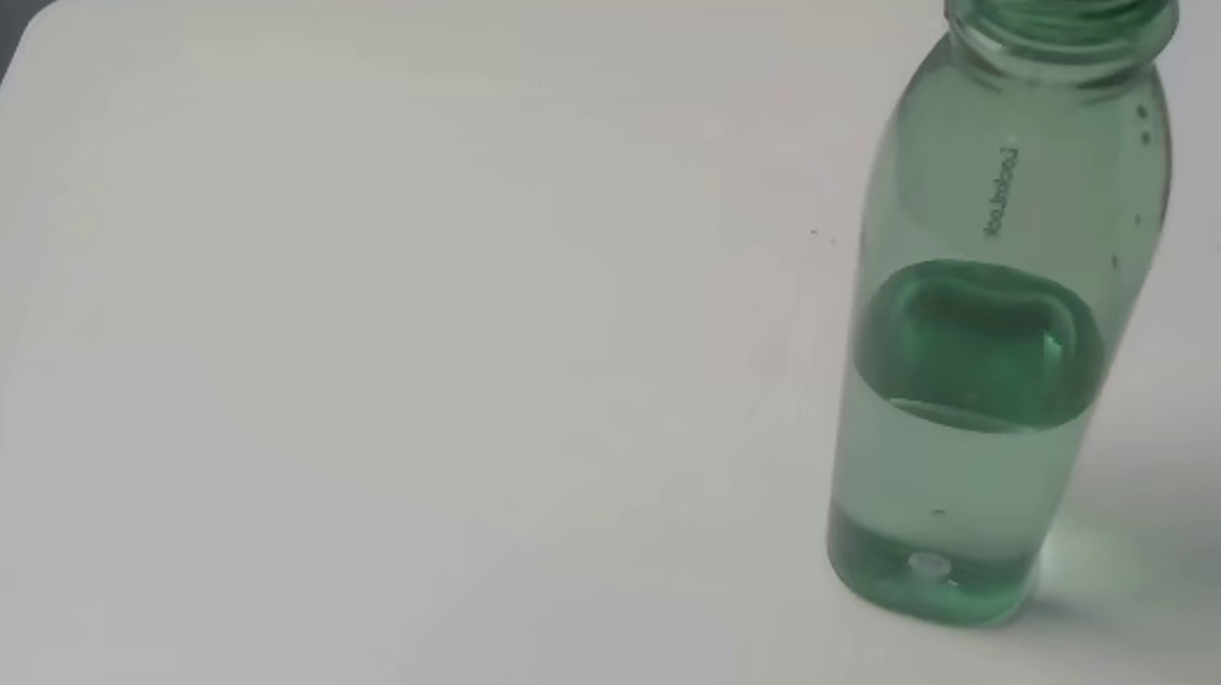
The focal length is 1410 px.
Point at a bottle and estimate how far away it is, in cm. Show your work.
Position in the image: (986, 318)
Edge pixels: (866, 213), (1142, 282)
Span in pixels = √((1142 - 866)² + (282 - 213)²) = 284 px
True span ≈ 6.4 cm
Depth = focal length × true span / span in pixels = 1410 × 6.4 / 284 = 31.8 cm
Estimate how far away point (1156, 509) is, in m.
0.451
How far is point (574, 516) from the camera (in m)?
0.463
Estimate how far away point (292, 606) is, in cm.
44.7
